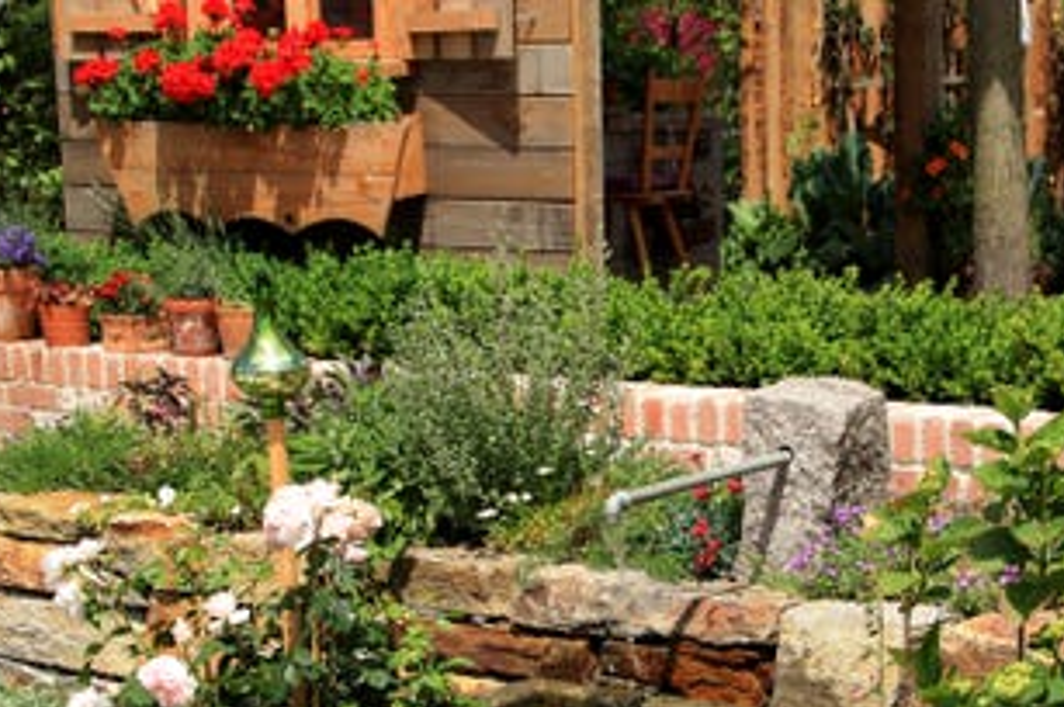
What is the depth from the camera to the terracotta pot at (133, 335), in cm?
729.3
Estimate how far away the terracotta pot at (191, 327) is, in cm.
715.2
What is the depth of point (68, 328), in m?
7.543
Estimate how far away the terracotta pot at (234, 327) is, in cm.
710.9
